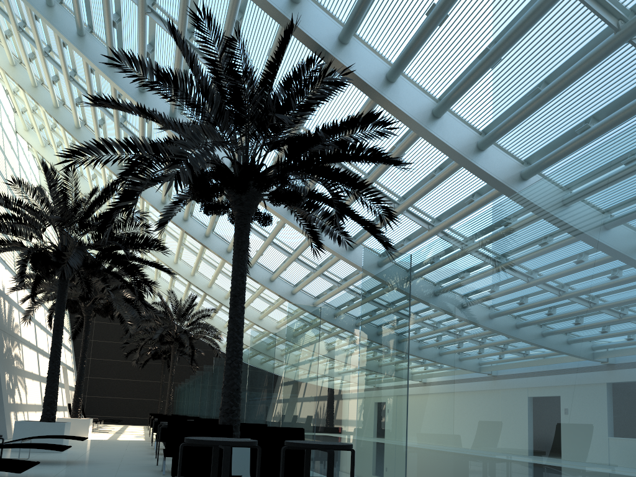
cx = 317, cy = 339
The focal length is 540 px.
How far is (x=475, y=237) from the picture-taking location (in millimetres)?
4268

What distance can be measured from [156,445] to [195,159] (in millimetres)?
8219

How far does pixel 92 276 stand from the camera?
13.0m

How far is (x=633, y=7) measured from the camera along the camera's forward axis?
6.51 m

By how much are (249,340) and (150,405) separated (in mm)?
9360

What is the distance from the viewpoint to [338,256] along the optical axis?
591 inches

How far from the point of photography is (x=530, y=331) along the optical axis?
3555 mm

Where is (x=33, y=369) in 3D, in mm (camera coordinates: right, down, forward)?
(-10845, 1141, 20622)

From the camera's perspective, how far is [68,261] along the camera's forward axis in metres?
12.3

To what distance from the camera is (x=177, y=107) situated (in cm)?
1343

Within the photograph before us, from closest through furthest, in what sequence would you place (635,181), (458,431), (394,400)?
(635,181), (458,431), (394,400)

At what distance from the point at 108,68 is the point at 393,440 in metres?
12.9

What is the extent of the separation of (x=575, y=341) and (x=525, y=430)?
689mm

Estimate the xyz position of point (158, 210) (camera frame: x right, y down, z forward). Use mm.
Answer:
(-5786, -4668, 19590)

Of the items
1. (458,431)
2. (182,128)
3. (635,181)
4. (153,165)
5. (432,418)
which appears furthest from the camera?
(182,128)

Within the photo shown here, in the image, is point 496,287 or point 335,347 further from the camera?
point 335,347

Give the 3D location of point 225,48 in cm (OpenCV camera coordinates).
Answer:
(-130, -411, 766)

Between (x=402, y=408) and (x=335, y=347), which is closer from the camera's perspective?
(x=402, y=408)

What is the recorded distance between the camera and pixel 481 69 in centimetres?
779

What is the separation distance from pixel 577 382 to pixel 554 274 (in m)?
0.71

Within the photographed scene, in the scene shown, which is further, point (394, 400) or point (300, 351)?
point (300, 351)

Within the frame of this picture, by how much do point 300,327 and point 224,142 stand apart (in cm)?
270

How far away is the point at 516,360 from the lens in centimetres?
366
